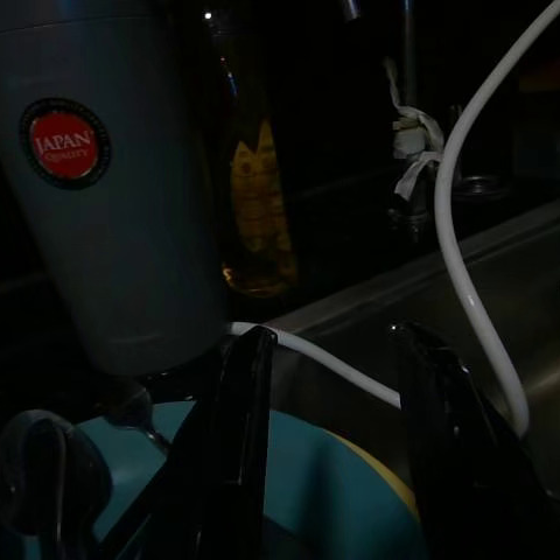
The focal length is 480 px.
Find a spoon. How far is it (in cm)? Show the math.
Pixel: (37, 477)
Opposite edges: (35, 536), (68, 422)
Size in the image = √((68 - 35)² + (536 - 422)²) = 119 px
Actual size ≈ 5.4 cm
Depth = focal length · actual size / size in the image = 480 · 5.4 / 119 = 21.8 cm
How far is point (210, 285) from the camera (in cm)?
34.4
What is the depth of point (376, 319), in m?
0.440
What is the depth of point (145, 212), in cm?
28.6
